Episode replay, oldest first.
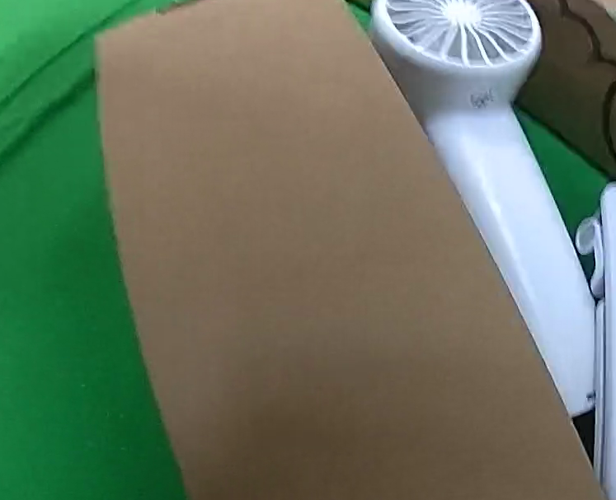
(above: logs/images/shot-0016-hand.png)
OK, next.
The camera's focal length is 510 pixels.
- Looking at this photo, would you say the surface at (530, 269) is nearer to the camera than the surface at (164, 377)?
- No.
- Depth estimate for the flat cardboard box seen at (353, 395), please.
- 9.4 centimetres.
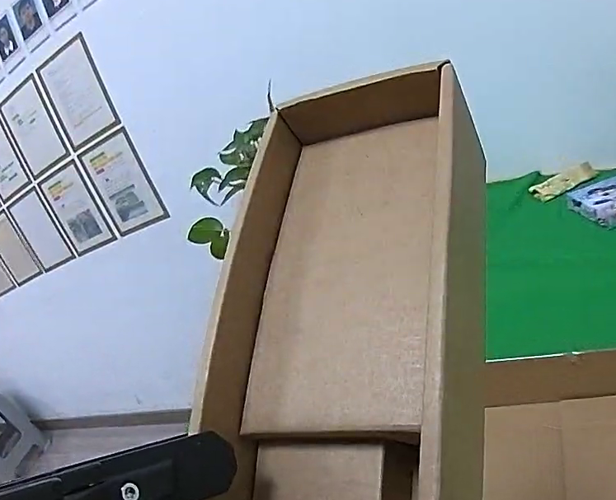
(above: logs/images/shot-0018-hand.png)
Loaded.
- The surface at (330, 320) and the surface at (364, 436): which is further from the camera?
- The surface at (330, 320).
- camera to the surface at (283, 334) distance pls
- 18.3 centimetres.
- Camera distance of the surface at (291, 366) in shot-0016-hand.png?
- 9.7 centimetres.
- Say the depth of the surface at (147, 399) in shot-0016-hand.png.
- 15.9 centimetres.
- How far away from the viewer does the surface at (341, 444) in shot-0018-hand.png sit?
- 15.1 centimetres.
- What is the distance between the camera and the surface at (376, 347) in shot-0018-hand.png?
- 16.1 centimetres.
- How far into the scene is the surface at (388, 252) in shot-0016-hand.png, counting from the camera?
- 10.5 centimetres.
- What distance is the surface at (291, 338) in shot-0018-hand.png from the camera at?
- 18.0 centimetres.
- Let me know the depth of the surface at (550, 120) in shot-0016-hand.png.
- 18.0 centimetres.
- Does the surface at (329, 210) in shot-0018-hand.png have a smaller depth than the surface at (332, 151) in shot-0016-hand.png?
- No.
